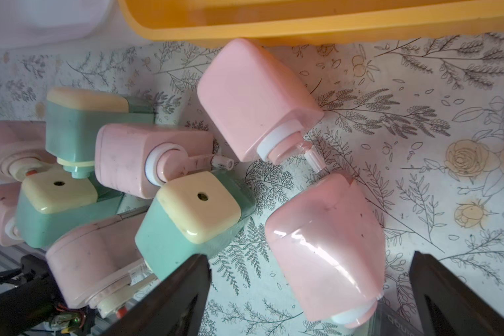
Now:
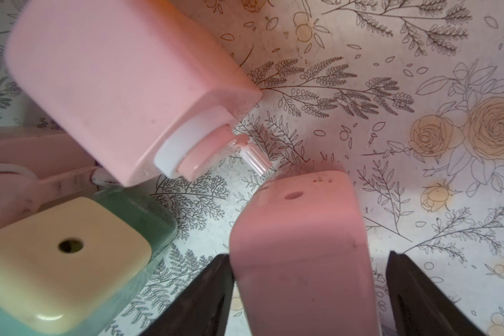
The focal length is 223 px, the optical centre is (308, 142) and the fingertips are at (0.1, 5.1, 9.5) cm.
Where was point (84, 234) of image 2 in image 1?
[208, 192]
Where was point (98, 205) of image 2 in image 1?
[215, 177]
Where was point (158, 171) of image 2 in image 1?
[258, 156]
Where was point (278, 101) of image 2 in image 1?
[336, 119]
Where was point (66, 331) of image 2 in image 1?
[198, 243]
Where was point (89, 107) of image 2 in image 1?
[230, 115]
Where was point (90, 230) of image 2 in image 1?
[211, 190]
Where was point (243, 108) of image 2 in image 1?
[309, 123]
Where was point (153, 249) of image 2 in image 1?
[241, 212]
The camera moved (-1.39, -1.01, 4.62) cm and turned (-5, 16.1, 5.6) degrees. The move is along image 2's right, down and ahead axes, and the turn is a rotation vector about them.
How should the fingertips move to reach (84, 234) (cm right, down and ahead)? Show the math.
In image 1: (208, 192)
Lens distortion: small
With the camera's turn undone = (208, 192) rotated by (5, -16.1, -5.6) degrees = (128, 194)
Parallax in x = 128 - 84 = 44 px
Pixels from centre = 128 - 308 = -180 px
Depth = (focal length * move right - pixels from centre * move ahead) / parallax = (223 * (-1.39) - (-180) * 4.62) / 44 = (-309.97 - (-831.6)) / 44 = 521.63 / 44 = 11.9 cm
Right of the camera ≈ -11.9 cm
Down from the camera ≈ 4.6 cm
Offset = (right, down, depth) - fingertips = (-11.9, 4.6, 11.9) - (0.1, 5.1, 9.5) = (-12.0, -0.5, 2.4) cm
Between the fingers? no
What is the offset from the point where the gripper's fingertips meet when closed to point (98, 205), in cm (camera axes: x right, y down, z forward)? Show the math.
In image 1: (215, 177)
Lens distortion: small
With the camera's turn undone = (215, 177) rotated by (5, -16.1, -5.6) degrees = (135, 175)
Parallax in x = 135 - 98 = 37 px
Pixels from centre = 135 - 308 = -173 px
Depth = (focal length * move right - pixels from centre * move ahead) / parallax = (223 * (-1.39) - (-173) * 4.62) / 37 = (-309.97 - (-799.26)) / 37 = 489.29 / 37 = 13.2 cm
Right of the camera ≈ -12.4 cm
Down from the camera ≈ 3.5 cm
Offset = (right, down, depth) - fingertips = (-12.4, 3.5, 13.2) - (0.1, 5.1, 9.5) = (-12.5, -1.6, 3.7) cm
Between the fingers? no
